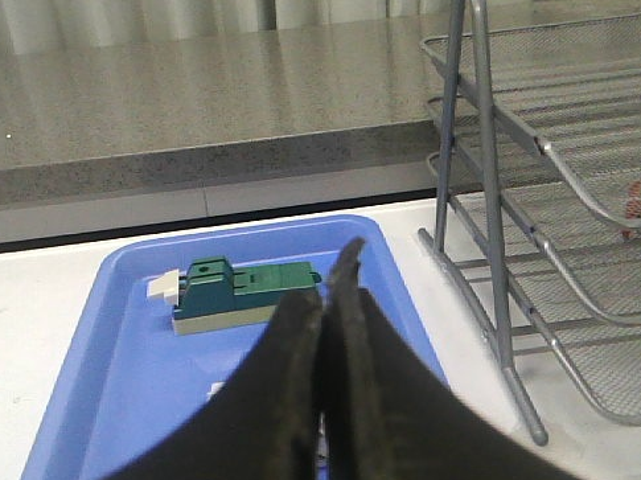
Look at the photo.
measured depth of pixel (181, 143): 68.6 centimetres
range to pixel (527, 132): 36.8 centimetres
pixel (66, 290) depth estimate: 63.1 centimetres
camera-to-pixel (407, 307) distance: 50.6 centimetres
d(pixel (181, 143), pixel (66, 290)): 18.6 centimetres
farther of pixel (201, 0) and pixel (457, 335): pixel (201, 0)
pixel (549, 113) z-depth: 55.0 centimetres
